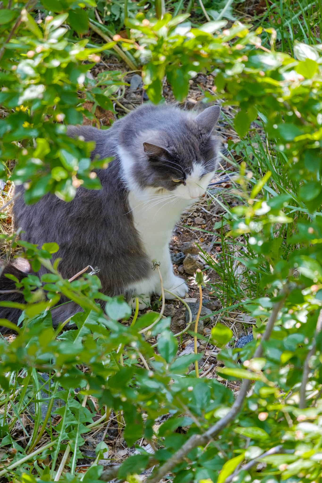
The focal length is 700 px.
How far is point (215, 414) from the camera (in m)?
0.472
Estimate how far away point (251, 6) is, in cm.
107.4
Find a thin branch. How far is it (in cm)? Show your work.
Location: (114, 47)
Edges: (89, 21), (135, 68)
Apparent span = sqrt((135 - 89)**2 + (68 - 21)**2) = 66 px
Real span ~ 9.5 cm
Depth = focal length * real span / apparent span = 700 * 9.5 / 66 = 100.8 cm
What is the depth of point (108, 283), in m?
0.794
